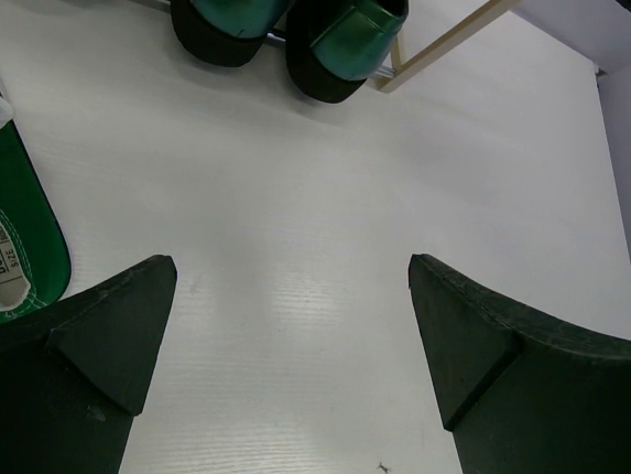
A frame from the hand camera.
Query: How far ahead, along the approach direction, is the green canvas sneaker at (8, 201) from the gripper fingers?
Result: 3.1in
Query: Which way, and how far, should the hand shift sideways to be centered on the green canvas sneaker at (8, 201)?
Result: left 6.5in
